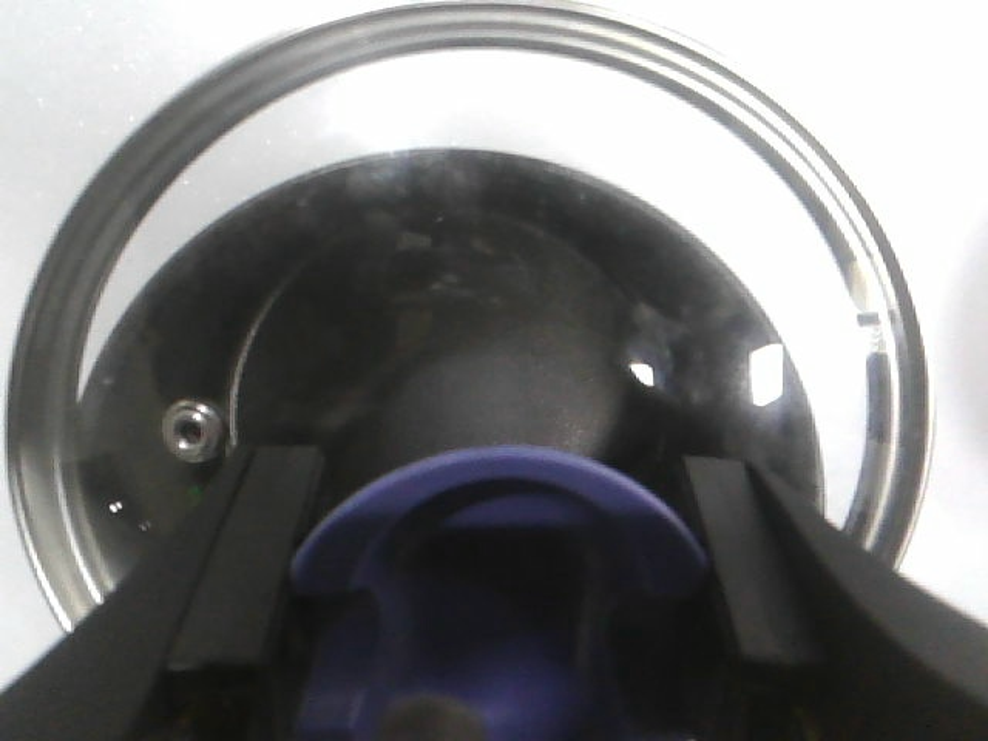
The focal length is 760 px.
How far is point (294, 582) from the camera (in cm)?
9.1
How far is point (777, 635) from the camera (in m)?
0.081
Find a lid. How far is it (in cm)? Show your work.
Pixel: (420, 232)
Edge pixels: (21, 333), (894, 264)
Size in the image = √((894 - 21)² + (333 - 264)²) = 876 px
Physical size ≈ 25.9 cm
Depth = focal length · physical size / size in the image = 760 · 25.9 / 876 = 22.5 cm
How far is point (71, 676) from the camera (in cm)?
6.8
